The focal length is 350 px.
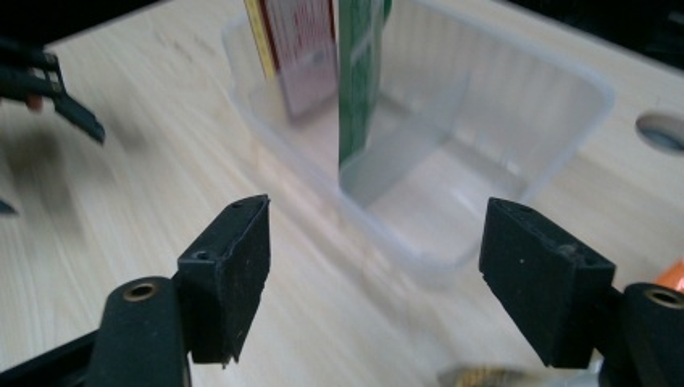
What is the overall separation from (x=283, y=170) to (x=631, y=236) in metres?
0.260

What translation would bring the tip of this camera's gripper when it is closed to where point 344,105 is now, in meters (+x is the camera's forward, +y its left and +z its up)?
(0.077, 0.007, 0.054)

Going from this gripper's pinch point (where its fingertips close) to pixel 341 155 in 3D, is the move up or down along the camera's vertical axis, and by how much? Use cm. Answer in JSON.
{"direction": "up", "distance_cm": 3.0}

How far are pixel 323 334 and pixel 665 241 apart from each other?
0.781 ft

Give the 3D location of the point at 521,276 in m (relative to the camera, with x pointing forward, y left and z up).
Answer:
(0.081, -0.042, -0.019)

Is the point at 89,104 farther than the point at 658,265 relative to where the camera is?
Yes

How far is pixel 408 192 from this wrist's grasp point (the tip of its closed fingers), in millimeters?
166

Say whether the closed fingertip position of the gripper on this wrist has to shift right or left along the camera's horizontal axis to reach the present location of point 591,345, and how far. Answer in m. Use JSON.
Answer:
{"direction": "right", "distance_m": 0.041}

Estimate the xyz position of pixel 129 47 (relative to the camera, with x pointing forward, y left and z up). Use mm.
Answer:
(423, 257, 178)

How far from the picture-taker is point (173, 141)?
0.324 meters

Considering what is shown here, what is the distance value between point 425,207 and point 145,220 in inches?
8.56

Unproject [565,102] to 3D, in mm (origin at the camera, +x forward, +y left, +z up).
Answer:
(217, -140, 57)

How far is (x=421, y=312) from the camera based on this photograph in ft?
0.723

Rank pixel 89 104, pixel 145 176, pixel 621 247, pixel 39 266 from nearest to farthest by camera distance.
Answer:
1. pixel 621 247
2. pixel 39 266
3. pixel 145 176
4. pixel 89 104

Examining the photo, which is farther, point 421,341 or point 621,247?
point 621,247

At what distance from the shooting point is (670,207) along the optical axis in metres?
0.251

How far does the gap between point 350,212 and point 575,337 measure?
6.22 inches

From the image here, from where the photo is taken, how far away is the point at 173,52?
41.1 centimetres

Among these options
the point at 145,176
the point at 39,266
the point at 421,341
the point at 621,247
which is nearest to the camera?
the point at 421,341

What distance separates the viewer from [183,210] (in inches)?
10.95

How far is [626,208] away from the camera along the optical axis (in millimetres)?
252

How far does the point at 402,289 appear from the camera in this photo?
0.752 feet

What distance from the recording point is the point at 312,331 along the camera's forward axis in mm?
218

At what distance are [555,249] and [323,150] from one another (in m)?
0.245

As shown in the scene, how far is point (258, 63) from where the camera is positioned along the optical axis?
29.0cm

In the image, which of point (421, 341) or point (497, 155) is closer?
point (421, 341)

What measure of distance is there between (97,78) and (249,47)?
23.1 centimetres
